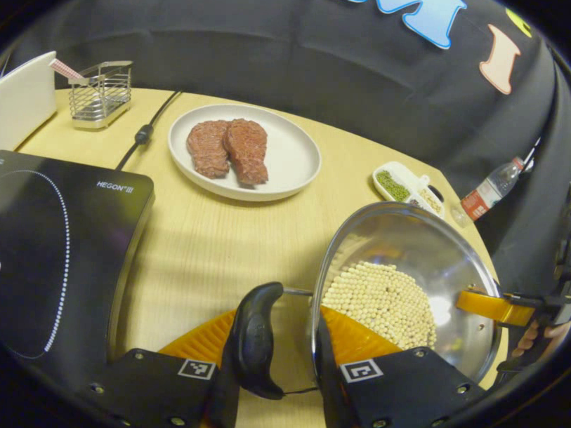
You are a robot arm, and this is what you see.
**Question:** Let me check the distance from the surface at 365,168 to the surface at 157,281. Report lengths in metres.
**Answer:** ~0.408 m.

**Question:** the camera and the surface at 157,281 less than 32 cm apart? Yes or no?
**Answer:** Yes.

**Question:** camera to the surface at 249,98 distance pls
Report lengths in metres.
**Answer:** ~0.447 m.

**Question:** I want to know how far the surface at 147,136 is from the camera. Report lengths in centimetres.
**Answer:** ~24.4 cm.

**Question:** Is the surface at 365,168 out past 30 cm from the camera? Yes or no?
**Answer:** Yes.

